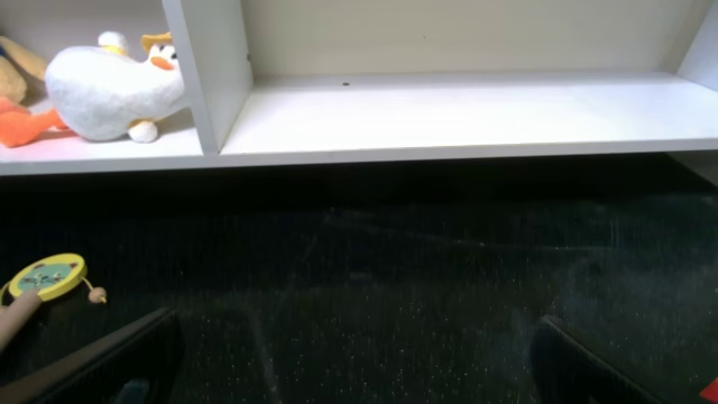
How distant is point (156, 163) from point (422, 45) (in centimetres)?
31.5

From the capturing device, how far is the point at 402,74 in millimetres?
446

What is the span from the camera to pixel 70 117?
294 millimetres

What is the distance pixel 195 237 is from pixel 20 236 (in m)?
0.174

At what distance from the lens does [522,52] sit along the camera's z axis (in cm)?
44.3

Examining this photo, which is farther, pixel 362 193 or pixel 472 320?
pixel 362 193

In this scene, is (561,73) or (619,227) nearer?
(619,227)

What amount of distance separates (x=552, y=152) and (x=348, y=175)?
21.9 centimetres

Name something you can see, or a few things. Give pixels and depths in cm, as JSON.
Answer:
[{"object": "small rattle drum", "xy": [42, 278], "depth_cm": 29.0}, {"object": "white goose plush", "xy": [112, 92], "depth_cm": 28.4}]

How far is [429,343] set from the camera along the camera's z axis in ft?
0.852

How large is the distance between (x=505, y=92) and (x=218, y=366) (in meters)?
0.378

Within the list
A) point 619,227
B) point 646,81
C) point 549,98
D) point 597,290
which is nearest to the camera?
point 597,290

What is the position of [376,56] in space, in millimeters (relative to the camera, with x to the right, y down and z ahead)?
(23, -177, 436)

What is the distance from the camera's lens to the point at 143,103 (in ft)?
0.963

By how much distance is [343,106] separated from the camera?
37.1cm

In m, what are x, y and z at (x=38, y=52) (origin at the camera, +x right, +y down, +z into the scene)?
(-0.332, -0.160, 0.381)

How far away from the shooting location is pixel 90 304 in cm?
28.8

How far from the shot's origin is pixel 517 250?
1.096 ft
